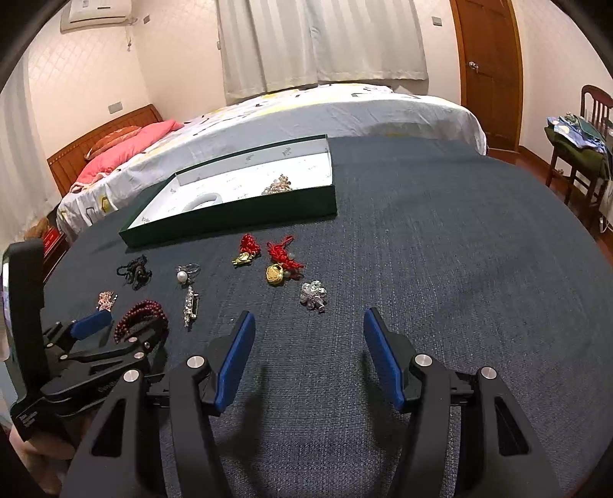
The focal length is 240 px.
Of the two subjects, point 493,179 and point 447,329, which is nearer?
point 447,329

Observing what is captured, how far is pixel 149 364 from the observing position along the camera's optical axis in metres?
0.107

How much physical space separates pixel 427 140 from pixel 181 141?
0.770 meters

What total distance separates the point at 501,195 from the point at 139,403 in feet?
1.249

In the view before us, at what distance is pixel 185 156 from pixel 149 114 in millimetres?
1884

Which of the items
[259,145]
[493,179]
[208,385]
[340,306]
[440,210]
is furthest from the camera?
[259,145]

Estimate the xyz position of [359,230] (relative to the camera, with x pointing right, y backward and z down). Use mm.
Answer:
(48, -225, -26)

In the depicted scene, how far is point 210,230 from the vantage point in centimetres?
26.9

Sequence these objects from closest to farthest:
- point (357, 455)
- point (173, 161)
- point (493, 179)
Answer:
point (357, 455) → point (493, 179) → point (173, 161)

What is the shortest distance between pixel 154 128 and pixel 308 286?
1790mm

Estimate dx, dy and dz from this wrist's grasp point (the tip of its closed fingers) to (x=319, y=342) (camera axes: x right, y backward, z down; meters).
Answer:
(0.005, -0.020, 0.021)

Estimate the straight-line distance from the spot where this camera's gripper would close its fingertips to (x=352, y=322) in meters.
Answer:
0.039

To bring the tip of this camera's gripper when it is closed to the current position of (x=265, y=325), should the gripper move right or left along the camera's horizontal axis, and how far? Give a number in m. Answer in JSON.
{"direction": "left", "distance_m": 0.034}

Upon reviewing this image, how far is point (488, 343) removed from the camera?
0.117m

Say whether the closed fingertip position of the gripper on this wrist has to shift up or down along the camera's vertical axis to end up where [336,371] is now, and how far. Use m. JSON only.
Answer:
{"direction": "down", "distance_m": 0.034}

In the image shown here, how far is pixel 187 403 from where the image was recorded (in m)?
0.053

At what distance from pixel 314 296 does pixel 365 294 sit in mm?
38

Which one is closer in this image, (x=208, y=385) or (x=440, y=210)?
(x=208, y=385)

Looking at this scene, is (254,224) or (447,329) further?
(254,224)

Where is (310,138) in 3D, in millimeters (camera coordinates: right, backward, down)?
(0, -382, -210)

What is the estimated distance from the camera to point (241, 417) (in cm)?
11.7

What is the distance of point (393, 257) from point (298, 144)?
297 mm

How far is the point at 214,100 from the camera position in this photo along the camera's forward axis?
1.657 meters

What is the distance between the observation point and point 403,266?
7.19 inches

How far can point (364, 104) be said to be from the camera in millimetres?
481

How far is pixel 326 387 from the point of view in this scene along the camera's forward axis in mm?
126

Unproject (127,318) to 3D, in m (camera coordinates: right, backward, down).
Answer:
(-0.184, -0.178, 0.062)
